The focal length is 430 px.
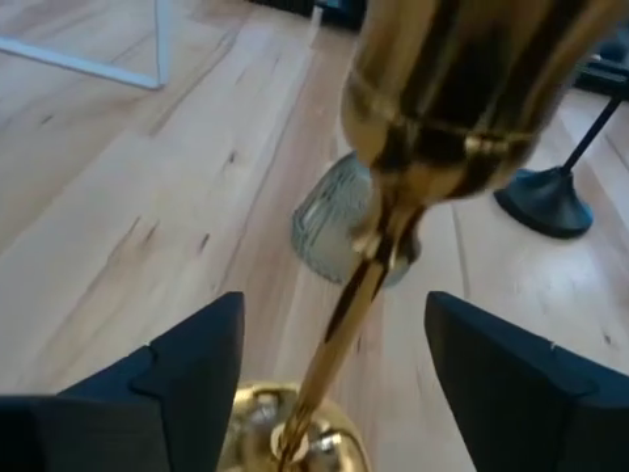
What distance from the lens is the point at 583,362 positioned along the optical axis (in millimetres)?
69

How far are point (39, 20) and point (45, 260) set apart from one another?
30.5 cm

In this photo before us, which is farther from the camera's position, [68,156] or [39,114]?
[39,114]

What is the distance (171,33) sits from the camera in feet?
1.351

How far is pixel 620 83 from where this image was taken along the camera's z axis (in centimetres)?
54.4

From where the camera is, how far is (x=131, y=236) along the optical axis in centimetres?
21.2

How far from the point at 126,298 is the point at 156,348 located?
0.126 m

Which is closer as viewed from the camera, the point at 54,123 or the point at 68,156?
the point at 68,156

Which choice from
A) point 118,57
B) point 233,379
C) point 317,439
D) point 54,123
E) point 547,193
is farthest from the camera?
point 118,57

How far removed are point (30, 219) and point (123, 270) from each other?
0.192 feet

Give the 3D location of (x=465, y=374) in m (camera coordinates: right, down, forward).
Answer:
(0.031, 0.028, 0.087)

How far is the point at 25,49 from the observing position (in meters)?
0.328

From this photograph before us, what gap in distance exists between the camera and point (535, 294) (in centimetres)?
24.6

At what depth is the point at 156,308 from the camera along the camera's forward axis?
185 mm

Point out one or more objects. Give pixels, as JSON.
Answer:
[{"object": "thin stem", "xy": [338, 327]}]

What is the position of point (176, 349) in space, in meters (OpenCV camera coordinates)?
(-0.024, 0.019, 0.072)

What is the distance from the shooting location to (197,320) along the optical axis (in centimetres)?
8.5

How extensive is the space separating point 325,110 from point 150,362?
1.044 ft
